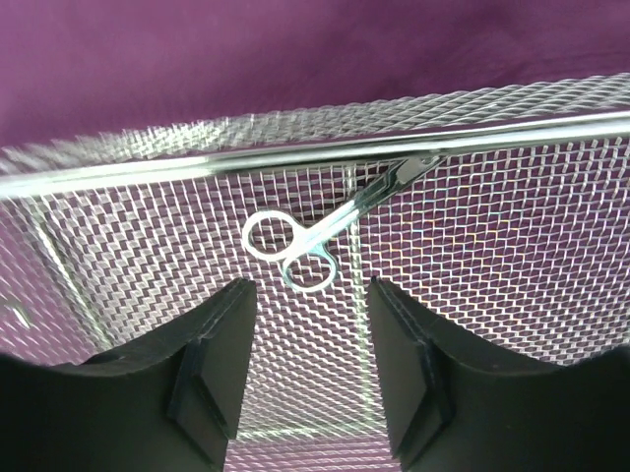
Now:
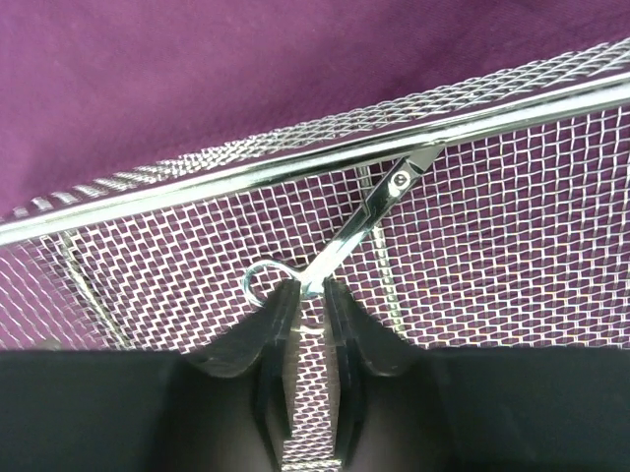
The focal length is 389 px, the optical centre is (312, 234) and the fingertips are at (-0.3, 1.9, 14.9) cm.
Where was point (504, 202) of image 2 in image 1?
[478, 213]
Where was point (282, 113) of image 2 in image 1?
[281, 97]
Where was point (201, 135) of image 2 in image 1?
[197, 107]
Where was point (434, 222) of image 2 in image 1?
[416, 224]
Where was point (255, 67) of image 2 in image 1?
[259, 48]
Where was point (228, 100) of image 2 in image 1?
[229, 77]
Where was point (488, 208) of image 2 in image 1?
[464, 217]
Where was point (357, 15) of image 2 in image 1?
[362, 15]
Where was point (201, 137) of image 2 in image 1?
[196, 109]
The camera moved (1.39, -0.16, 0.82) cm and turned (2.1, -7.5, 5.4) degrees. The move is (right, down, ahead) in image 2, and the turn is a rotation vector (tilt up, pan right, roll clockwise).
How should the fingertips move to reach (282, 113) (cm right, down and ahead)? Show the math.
Same point in image 1: (281, 97)
Lens distortion: small
With the camera's turn undone = (281, 97) rotated by (-2.1, 7.5, -5.4) degrees = (320, 114)
Shift in x = 320 - 282 = 38 px
Pixels from centre = 320 - 312 = 8 px
Depth = (focal length * move right - pixels from centre * move ahead) / shift = (389 * 1.39 - 8 * 0.82) / 38 = (540.71 - 6.56) / 38 = 534.15 / 38 = 14.1 cm
Right of the camera = (x - centre x) * depth / focal length = (282 - 312) * 14.1 / 389 = -1.1 cm
Down from the camera = (y - centre y) * depth / focal length = (113 - 234) * 14.1 / 389 = -4.4 cm
Offset = (right, down, depth) - fingertips = (-1.1, -4.4, 14.1) - (-0.3, 1.9, 14.9) = (-0.8, -6.3, -0.8) cm
If I closed now, would that point be between the fingertips? no
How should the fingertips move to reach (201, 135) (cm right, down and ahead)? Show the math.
Same point in image 1: (197, 107)
Lens distortion: small
With the camera's turn undone = (197, 107) rotated by (-2.1, 7.5, -5.4) degrees = (241, 135)
Shift in x = 241 - 201 = 40 px
Pixels from centre = 241 - 312 = -71 px
Depth = (focal length * move right - pixels from centre * move ahead) / shift = (389 * 1.39 - (-71) * 0.82) / 40 = (540.71 - (-58.22)) / 40 = 598.93 / 40 = 15.0 cm
Right of the camera = (x - centre x) * depth / focal length = (201 - 312) * 15.0 / 389 = -4.3 cm
Down from the camera = (y - centre y) * depth / focal length = (135 - 234) * 15.0 / 389 = -3.8 cm
Offset = (right, down, depth) - fingertips = (-4.3, -3.8, 15.0) - (-0.3, 1.9, 14.9) = (-4.0, -5.7, 0.1) cm
If I closed now, would that point be between the fingertips? no
